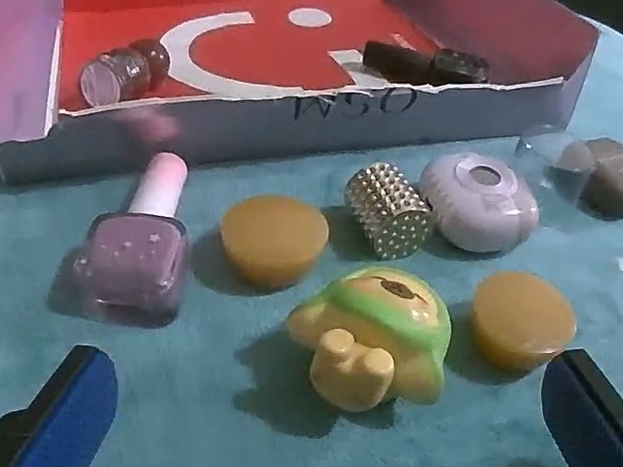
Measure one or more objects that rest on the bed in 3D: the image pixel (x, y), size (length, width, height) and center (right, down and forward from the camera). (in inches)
yellow green toy figurine: [376, 334]; [1.6, 1.5, 1.3]; [0.7, 1.4, 6.3] in
purple nail polish bottle: [131, 267]; [2.7, 1.3, 0.7]; [-2.3, 0.0, 7.8] in
round tan cap: [271, 242]; [1.4, 1.3, 0.6]; [-0.5, 0.2, 8.0] in

